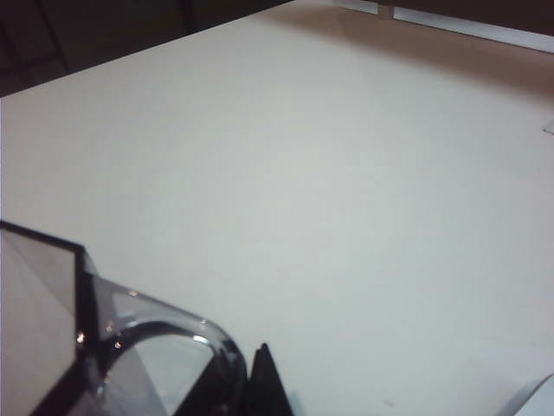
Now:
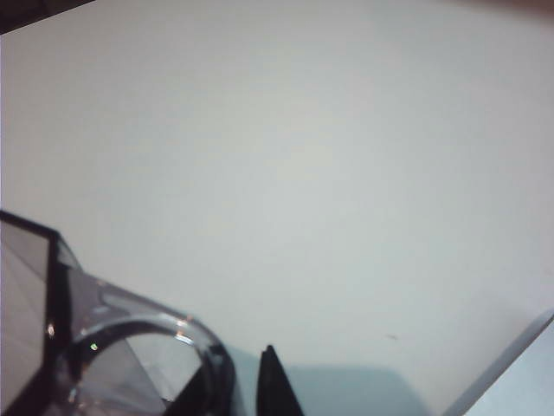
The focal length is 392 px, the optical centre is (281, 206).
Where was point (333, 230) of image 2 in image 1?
[335, 296]
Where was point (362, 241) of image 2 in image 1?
[362, 307]
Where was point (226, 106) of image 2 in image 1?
[237, 169]
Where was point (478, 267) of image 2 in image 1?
[468, 337]
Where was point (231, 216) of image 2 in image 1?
[240, 277]
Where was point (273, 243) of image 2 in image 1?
[279, 307]
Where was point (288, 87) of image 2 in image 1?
[295, 153]
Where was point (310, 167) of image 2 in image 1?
[314, 232]
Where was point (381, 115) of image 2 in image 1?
[379, 185]
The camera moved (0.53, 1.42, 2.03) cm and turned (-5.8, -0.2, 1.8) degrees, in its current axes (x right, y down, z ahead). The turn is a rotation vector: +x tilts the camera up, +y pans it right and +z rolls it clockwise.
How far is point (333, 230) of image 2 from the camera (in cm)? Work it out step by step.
Same point in image 1: (335, 296)
Lens distortion: small
Corrected for the turn = (335, 296) rotated by (5.8, 0.2, -1.8) degrees = (338, 253)
Disparity in y = 253 - 230 = 23 px
Pixels from centre = 253 - 206 = 47 px
Depth = (focal length × move down - pixels from centre × move ahead) / disparity = (392 × 1.42 - 47 × 2.03) / 23 = (556.64 - 95.41) / 23 = 461.23 / 23 = 20.1 cm
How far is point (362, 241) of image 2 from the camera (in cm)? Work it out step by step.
Same point in image 1: (362, 307)
Lens distortion: small
Corrected for the turn = (362, 307) rotated by (5.8, 0.2, -1.8) degrees = (364, 263)
Disparity in y = 263 - 241 = 22 px
Pixels from centre = 263 - 206 = 57 px
Depth = (focal length × move down - pixels from centre × move ahead) / disparity = (392 × 1.42 - 57 × 2.03) / 22 = (556.64 - 115.71) / 22 = 440.93 / 22 = 20.0 cm
